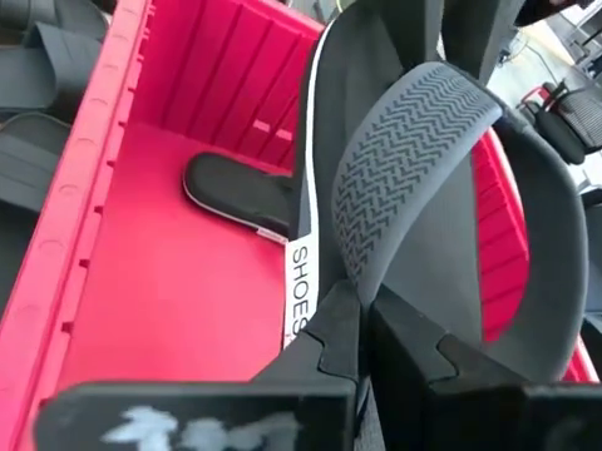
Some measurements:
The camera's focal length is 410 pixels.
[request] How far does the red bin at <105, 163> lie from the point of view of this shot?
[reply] 23 cm
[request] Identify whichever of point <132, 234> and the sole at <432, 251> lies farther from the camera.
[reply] point <132, 234>
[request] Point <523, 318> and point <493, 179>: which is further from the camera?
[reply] point <493, 179>
